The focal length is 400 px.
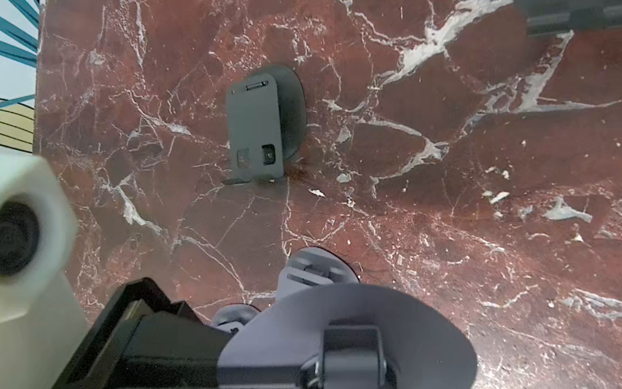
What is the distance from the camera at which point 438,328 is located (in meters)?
0.12

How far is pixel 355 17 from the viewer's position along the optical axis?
0.31m

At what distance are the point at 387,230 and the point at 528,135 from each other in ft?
0.38

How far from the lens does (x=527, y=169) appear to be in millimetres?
240

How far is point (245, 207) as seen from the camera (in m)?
0.38

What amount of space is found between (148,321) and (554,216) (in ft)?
0.74

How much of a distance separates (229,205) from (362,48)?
0.597 feet

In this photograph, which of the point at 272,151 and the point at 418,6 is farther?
the point at 272,151

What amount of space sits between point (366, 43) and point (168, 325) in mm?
238

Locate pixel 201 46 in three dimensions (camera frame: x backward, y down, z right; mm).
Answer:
(-409, -135, -104)

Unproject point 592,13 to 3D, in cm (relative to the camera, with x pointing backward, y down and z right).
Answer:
(-19.7, -9.0, 15.1)

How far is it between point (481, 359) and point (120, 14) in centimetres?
49.7

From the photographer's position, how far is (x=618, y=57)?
213 millimetres

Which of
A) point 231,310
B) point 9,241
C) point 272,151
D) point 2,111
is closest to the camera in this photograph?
point 9,241

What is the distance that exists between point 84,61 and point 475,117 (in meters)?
0.48

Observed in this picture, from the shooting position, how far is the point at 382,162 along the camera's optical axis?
297 mm

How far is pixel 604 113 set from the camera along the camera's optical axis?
0.711ft

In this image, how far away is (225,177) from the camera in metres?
0.39

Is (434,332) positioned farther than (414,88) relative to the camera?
No

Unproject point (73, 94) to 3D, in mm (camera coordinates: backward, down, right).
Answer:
(-538, -116, -293)

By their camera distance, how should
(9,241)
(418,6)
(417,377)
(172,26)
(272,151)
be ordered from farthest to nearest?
(172,26) > (272,151) > (418,6) > (417,377) > (9,241)

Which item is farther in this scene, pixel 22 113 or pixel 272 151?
pixel 22 113

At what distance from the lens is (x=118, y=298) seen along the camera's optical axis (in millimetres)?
175
